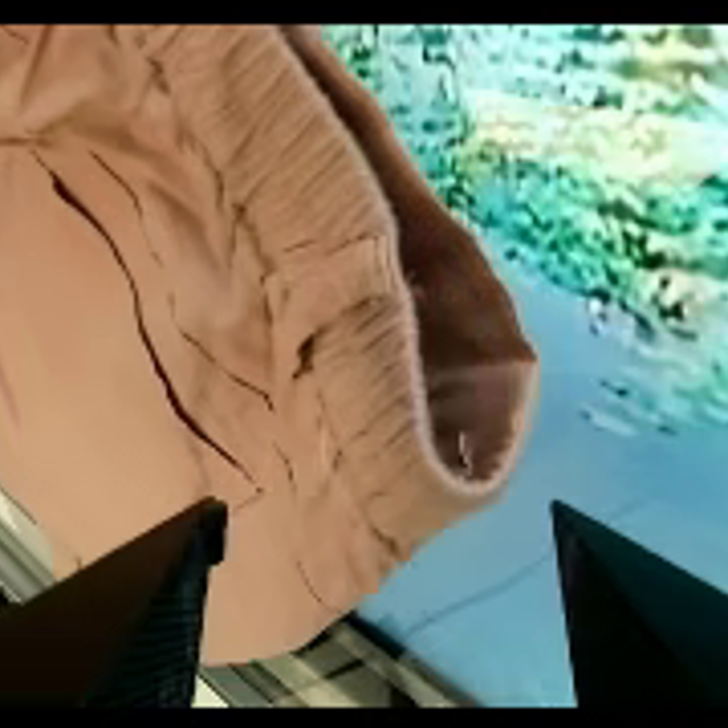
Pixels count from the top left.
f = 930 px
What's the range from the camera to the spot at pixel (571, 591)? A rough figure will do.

It's about 6 in away.

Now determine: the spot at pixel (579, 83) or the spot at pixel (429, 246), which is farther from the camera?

The spot at pixel (429, 246), I'd say.

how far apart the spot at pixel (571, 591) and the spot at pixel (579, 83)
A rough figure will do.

Straight line: 3 in.

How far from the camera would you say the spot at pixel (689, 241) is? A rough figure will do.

Looks like 5 in.

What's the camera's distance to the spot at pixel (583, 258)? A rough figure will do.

Roughly 6 in from the viewpoint.

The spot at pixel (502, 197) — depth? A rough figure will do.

6 in from the camera.

